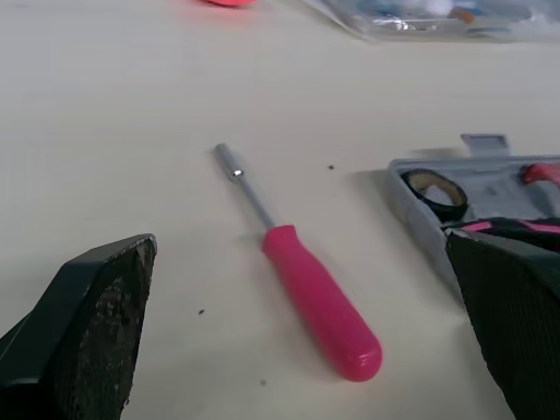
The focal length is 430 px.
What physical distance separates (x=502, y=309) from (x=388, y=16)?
1.804 ft

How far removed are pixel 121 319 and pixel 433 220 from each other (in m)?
0.209

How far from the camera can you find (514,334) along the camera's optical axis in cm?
7.9

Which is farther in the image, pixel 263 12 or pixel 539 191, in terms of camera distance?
pixel 263 12

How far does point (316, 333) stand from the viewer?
0.194 meters

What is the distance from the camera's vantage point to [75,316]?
0.062m

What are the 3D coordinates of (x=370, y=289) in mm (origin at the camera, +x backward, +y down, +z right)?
(-229, 42, 48)

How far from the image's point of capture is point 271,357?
18.9 cm

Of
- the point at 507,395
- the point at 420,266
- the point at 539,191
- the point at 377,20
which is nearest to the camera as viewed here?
the point at 507,395

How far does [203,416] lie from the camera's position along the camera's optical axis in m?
0.164

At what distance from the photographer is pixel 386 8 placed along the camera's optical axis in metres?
0.574

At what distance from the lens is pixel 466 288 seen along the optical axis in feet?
0.324

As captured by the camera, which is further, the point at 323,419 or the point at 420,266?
the point at 420,266

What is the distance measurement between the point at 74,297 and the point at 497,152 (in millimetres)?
332

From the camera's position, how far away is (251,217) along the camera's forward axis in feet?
0.824

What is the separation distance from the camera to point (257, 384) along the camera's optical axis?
0.585ft

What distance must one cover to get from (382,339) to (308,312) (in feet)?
0.134

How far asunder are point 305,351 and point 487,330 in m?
0.116

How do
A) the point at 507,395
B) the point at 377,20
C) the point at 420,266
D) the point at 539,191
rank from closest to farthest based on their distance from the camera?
1. the point at 507,395
2. the point at 420,266
3. the point at 539,191
4. the point at 377,20

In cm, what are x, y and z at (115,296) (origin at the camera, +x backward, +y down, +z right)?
(-7.7, 1.6, -3.0)

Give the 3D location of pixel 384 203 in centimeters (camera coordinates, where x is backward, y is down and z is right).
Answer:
(-28.6, -0.4, 6.9)

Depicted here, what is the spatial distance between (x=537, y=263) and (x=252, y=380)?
5.23 inches

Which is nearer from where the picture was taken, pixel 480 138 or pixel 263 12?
pixel 480 138
